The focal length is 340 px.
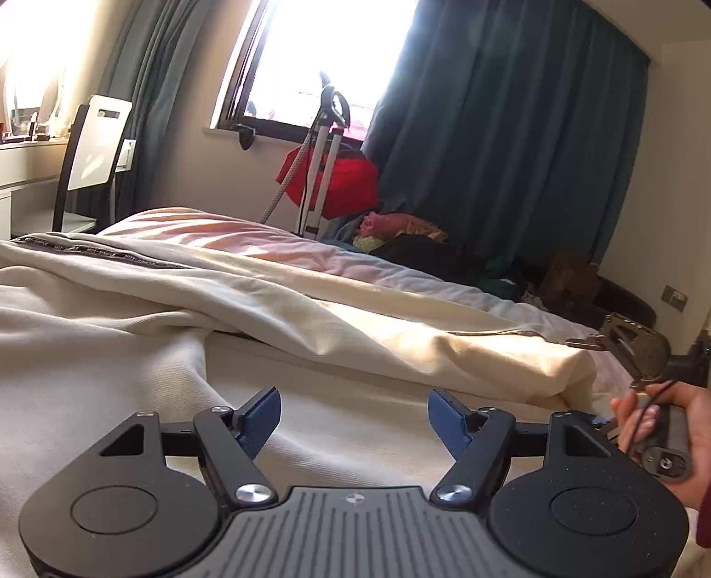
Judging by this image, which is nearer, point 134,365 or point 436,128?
point 134,365

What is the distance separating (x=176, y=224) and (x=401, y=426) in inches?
18.80

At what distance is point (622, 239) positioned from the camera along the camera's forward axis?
5.150 ft

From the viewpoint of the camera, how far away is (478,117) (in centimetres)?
146.0

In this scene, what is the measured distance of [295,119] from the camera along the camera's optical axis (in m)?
1.664

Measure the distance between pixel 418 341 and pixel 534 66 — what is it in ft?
6.022

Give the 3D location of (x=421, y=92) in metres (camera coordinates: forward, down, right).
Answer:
(1.385, -0.915, 0.304)

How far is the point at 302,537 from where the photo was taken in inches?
1.79

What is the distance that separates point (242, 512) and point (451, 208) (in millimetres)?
1687

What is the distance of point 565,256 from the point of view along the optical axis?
156.0 cm

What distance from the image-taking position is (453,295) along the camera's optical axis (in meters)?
0.637

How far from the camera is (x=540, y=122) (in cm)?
146.7

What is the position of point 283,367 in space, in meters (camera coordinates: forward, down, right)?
(0.279, 0.066, -0.060)

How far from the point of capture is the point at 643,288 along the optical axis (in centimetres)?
134.0

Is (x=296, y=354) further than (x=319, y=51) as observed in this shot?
No

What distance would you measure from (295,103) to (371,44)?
0.520 m

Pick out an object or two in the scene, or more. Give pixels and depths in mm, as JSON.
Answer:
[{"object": "bed", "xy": [241, 238], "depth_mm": 544}]

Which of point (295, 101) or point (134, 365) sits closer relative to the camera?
point (134, 365)
